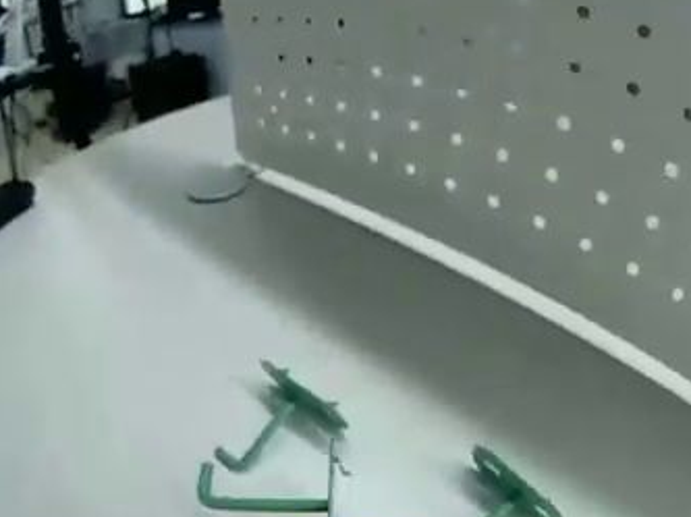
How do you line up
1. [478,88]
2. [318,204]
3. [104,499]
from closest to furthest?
[104,499]
[478,88]
[318,204]

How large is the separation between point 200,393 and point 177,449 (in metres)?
0.03

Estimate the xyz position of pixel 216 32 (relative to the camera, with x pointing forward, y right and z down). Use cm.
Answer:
(211.2, -68.1, -126.0)

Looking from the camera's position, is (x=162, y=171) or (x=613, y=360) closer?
(x=613, y=360)

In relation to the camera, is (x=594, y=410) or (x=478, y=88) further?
(x=478, y=88)

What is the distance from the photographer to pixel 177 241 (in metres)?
0.28

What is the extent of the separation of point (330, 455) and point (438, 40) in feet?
0.63

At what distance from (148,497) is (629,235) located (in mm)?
231

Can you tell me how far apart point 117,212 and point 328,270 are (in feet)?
0.61

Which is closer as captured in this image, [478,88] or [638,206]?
[638,206]

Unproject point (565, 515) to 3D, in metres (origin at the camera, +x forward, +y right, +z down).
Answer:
(0.131, 0.085, 0.094)

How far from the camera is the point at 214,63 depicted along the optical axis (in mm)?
2228

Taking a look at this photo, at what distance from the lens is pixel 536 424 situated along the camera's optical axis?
0.17m

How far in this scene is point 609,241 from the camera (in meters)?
0.18

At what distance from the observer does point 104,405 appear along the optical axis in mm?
171

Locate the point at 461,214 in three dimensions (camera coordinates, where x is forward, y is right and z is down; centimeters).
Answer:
(23.3, 6.3, -2.5)

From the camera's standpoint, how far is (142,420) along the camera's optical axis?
0.545 feet

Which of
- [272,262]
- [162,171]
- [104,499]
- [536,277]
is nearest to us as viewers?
[104,499]

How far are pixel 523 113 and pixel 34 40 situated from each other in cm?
468.5

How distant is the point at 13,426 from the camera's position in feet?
0.51

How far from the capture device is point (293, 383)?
16.3 cm

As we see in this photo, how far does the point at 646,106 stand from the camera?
0.14m

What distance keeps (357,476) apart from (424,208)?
0.503 feet
